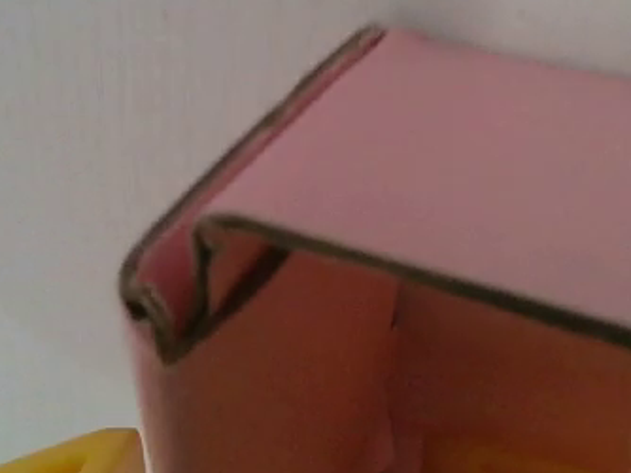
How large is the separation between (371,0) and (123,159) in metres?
0.04

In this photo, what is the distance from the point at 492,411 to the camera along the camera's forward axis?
3.53 inches

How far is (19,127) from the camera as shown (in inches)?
3.77

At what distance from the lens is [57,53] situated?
0.282ft

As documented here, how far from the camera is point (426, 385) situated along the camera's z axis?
0.09 m

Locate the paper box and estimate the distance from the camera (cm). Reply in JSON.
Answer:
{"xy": [571, 182], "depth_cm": 5.4}

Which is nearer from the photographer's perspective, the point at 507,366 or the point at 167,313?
the point at 167,313

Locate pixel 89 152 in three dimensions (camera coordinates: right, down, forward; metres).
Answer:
(-0.029, -0.011, 0.093)

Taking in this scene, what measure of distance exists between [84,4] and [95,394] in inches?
2.75

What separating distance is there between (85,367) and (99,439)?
0.04 metres

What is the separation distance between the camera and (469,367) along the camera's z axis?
0.286 feet

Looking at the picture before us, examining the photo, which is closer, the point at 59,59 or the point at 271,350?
the point at 271,350

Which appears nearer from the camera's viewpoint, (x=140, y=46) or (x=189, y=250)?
(x=189, y=250)

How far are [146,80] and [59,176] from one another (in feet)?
0.08

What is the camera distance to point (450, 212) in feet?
0.17

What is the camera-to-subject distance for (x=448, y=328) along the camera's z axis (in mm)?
85

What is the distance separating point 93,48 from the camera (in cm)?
8.3

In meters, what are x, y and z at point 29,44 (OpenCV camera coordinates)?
(-0.035, -0.023, 0.087)
